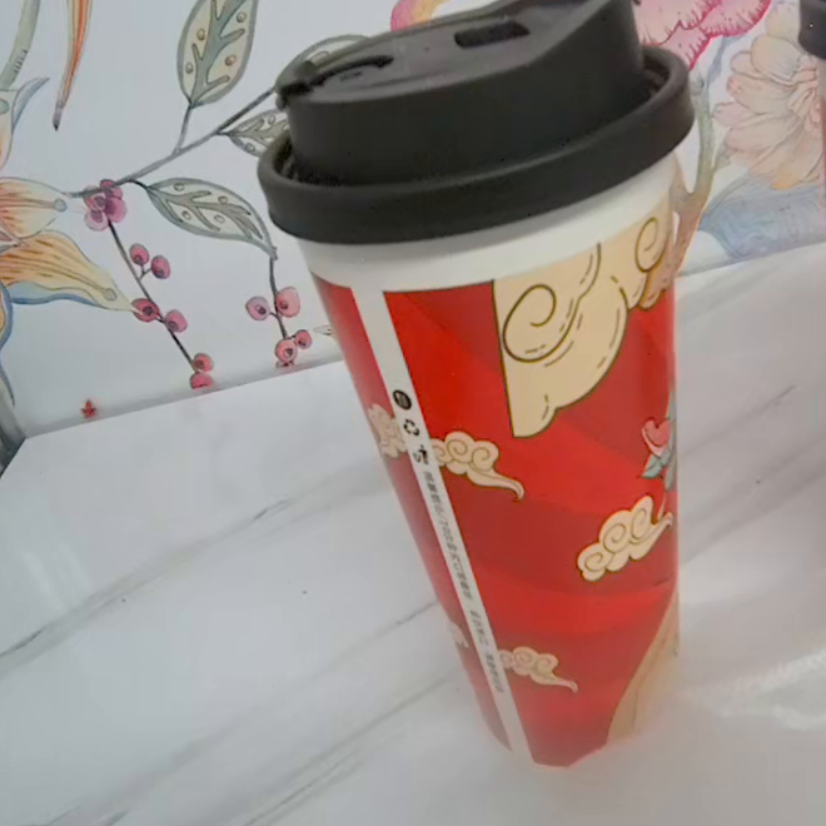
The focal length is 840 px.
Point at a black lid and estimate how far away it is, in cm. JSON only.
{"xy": [471, 122], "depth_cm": 14.2}
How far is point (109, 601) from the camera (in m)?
0.347
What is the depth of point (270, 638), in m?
0.306
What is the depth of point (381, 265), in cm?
14.5
